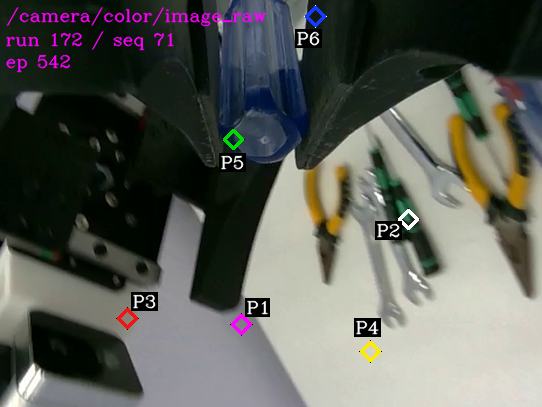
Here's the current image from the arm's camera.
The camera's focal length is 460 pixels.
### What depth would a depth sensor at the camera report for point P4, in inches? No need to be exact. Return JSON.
{"answer_in": 22}

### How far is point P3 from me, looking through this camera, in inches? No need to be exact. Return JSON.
{"answer_in": 7}

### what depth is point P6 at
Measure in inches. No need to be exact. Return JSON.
{"answer_in": 4}

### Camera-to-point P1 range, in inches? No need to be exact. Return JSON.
{"answer_in": 30}

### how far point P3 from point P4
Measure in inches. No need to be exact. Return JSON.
{"answer_in": 17}

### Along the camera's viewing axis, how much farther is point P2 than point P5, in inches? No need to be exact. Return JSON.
{"answer_in": 13}

